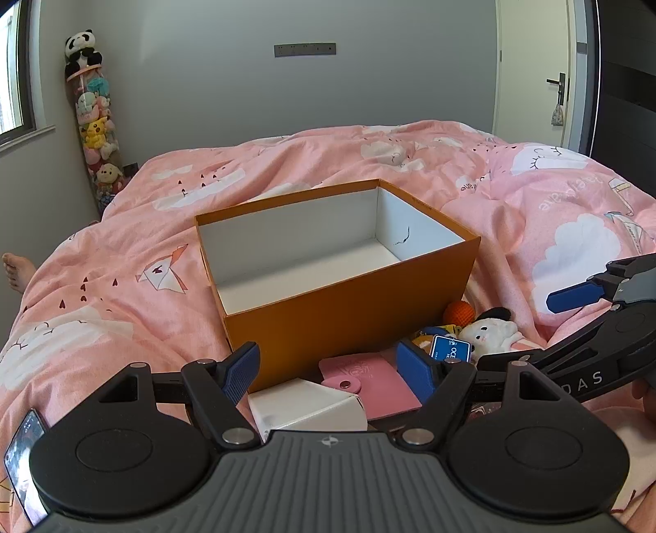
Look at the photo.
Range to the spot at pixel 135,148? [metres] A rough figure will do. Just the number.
1.74
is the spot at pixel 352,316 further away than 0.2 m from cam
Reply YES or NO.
YES.
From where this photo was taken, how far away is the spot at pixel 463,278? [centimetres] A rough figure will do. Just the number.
36
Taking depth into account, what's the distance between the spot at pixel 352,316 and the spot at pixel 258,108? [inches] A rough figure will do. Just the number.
80
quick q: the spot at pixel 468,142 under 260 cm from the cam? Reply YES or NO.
YES.
